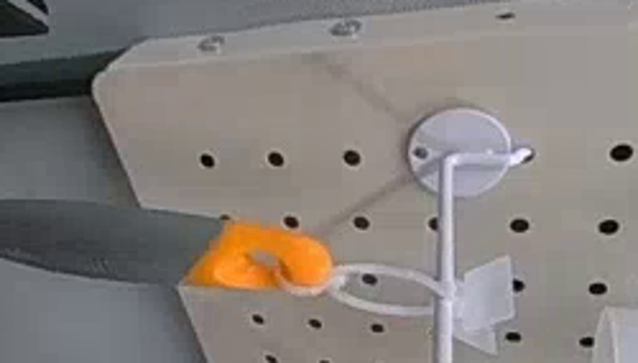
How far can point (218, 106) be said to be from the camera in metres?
0.201

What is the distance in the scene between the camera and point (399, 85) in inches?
7.10

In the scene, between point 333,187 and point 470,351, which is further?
point 470,351

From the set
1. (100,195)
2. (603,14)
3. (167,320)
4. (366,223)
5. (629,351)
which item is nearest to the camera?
(629,351)

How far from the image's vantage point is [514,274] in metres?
0.209

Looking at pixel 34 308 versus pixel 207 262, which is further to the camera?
pixel 34 308

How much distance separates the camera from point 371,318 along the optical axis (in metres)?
0.240

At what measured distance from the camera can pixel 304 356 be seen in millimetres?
267

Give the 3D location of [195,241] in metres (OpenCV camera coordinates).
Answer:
(-0.030, 0.015, 0.133)

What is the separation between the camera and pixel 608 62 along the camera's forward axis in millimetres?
161

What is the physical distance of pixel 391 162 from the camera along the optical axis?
19.6 cm

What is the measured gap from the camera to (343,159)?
0.658 feet

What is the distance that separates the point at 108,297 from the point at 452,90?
9.59 inches

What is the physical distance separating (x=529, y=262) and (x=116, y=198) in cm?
19.6

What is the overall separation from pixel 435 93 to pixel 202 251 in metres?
0.091

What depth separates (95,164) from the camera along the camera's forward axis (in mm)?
268

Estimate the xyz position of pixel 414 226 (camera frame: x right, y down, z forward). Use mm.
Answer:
(36, 17, 208)

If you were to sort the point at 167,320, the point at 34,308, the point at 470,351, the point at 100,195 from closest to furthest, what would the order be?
1. the point at 470,351
2. the point at 100,195
3. the point at 167,320
4. the point at 34,308

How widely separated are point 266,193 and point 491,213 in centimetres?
8.4

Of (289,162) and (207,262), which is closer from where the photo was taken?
(207,262)

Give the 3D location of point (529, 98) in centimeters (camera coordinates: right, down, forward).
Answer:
(6.4, -2.5, 17.2)

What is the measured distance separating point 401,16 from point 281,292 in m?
0.126

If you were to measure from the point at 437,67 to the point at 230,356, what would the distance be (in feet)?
0.607
